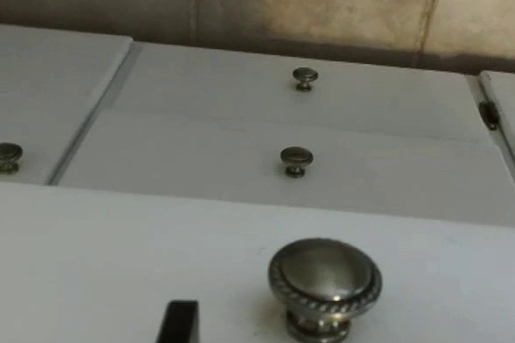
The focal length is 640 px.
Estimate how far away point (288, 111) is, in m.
0.691
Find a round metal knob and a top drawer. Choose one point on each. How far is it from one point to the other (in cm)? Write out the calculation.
Round metal knob: pixel (298, 157), depth ≈ 56.8 cm
Top drawer: pixel (196, 83), depth ≈ 73.3 cm
Offset in the image plane ≈ 15.1 cm
Depth offset = 73.3 − 56.8 = 16.5 cm
Distance = √(offset in the image plane² + depth offset²) = √(15.1² + 16.5²) = 22.4 cm
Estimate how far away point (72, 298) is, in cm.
19.0
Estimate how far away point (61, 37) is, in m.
0.812
